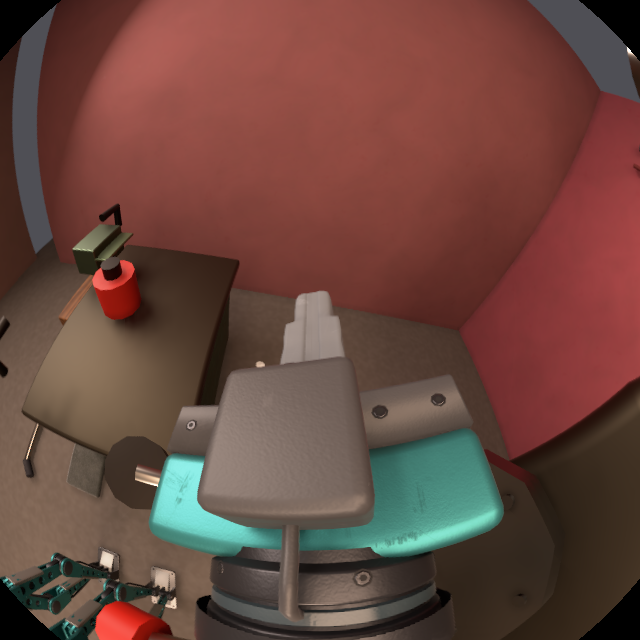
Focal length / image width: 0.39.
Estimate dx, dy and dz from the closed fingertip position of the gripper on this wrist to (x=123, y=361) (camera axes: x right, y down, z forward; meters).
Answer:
(-0.650, 0.144, 0.477)

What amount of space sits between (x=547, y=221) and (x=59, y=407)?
3072mm

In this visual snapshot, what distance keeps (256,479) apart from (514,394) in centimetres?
229.2

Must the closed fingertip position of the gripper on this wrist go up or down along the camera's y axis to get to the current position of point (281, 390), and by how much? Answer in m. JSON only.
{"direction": "down", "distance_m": 0.021}

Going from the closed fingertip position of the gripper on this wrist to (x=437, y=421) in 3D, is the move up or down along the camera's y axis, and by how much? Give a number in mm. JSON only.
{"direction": "down", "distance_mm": 33}

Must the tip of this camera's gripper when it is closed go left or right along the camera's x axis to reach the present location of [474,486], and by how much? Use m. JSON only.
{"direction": "right", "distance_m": 0.038}

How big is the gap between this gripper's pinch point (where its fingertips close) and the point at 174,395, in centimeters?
68.7

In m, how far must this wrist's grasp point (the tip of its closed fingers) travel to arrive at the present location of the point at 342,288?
1.77

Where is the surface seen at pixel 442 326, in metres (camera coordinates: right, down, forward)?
(1.245, 0.066, 2.311)

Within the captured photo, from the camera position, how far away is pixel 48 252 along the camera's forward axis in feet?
4.57

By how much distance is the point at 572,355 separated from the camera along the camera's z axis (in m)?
1.09

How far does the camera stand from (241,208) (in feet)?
4.55

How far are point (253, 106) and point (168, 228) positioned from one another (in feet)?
3.21

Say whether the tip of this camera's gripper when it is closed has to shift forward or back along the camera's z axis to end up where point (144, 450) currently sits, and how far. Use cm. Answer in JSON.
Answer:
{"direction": "forward", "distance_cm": 16.0}

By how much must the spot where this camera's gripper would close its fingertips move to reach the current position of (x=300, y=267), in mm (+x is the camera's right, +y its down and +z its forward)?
(-137, -371, 1589)

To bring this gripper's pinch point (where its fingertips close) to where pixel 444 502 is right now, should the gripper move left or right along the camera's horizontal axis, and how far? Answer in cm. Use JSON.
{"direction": "right", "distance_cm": 3.0}

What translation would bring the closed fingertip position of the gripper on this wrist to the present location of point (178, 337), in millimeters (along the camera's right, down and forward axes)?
(-495, 67, 616)

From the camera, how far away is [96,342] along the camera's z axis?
0.63 meters

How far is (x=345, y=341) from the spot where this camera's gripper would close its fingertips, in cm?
165.9

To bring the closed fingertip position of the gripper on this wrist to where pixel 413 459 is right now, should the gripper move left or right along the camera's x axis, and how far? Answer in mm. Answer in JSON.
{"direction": "right", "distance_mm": 25}
